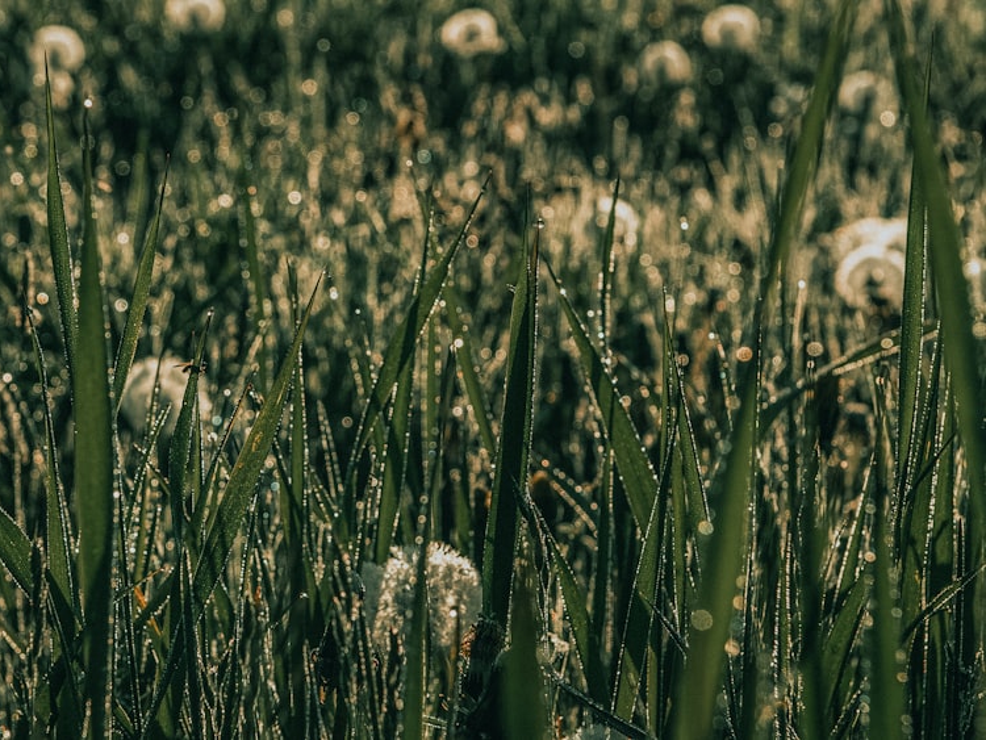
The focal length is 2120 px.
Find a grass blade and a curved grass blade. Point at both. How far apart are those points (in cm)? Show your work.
Grass blade: at (514, 437), depth ~ 75.4 cm
Curved grass blade: at (233, 510), depth ~ 80.3 cm
Offset in the image plane ~ 10.6 cm
Depth offset = 80.3 - 75.4 = 4.9 cm
Total distance = sqrt(offset in the image plane**2 + depth offset**2) = sqrt(10.6**2 + 4.9**2) = 11.7 cm
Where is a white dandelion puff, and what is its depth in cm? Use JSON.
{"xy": [439, 589], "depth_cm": 80.4}
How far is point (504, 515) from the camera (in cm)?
77.2
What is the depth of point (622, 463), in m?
0.851
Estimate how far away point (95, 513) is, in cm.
67.8
